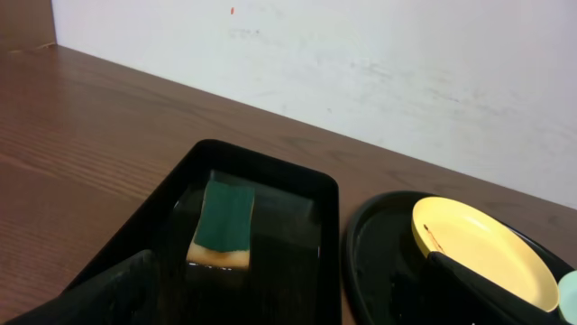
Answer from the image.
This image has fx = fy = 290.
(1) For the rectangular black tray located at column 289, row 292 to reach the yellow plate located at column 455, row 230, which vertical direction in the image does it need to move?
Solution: up
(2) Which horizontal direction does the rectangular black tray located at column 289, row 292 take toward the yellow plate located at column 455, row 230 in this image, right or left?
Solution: right
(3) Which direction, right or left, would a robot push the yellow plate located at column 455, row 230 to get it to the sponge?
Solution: left
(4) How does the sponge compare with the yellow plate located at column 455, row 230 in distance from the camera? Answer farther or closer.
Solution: closer
